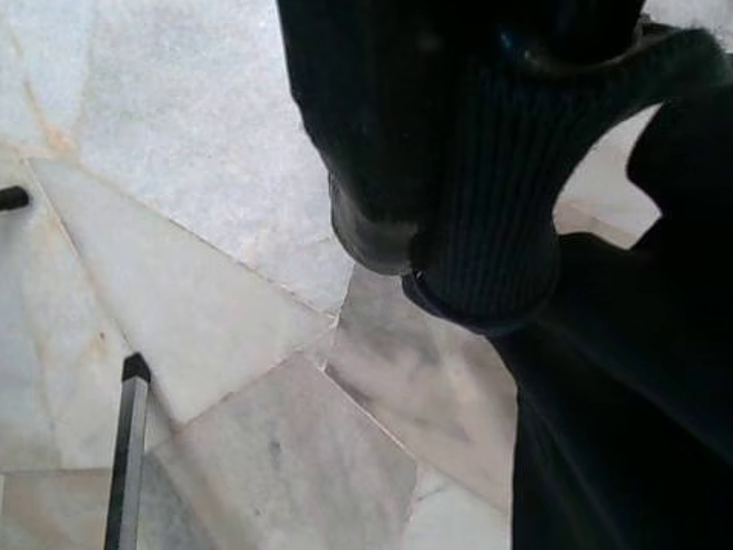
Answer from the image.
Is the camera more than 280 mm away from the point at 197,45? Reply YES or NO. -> YES
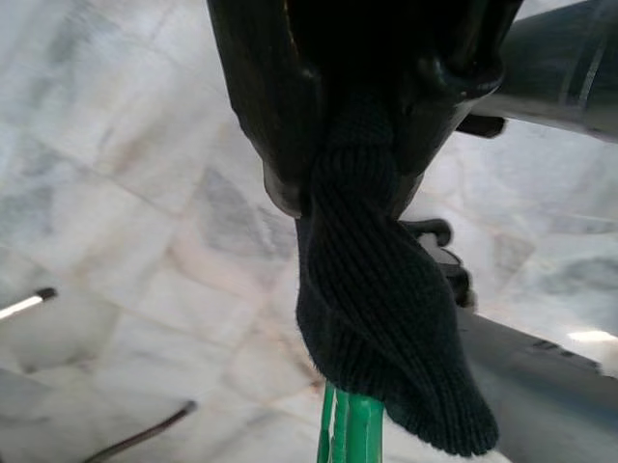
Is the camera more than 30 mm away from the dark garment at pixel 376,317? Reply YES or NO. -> YES
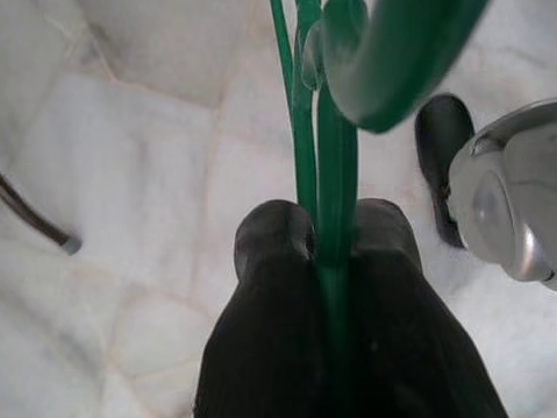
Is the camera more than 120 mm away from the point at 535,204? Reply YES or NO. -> YES
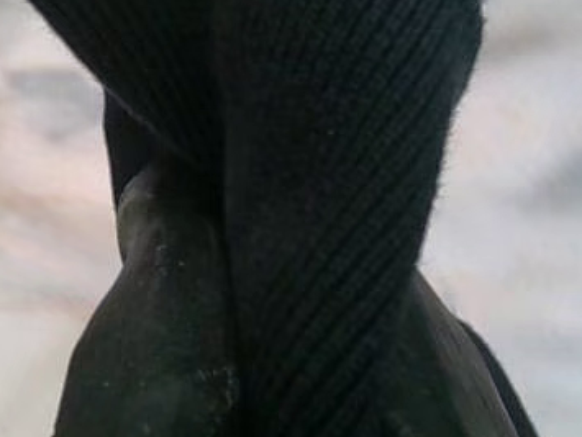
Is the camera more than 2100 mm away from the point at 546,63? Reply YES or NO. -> NO
